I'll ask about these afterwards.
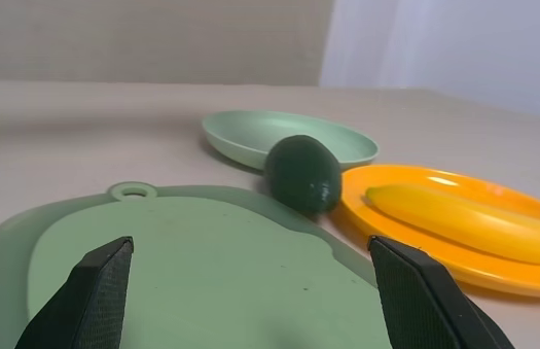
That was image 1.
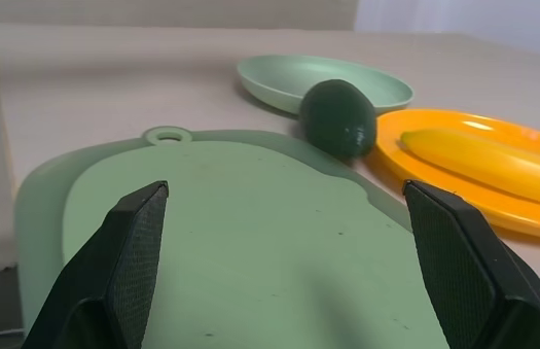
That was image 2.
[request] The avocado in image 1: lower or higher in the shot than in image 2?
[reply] lower
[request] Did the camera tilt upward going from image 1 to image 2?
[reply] no
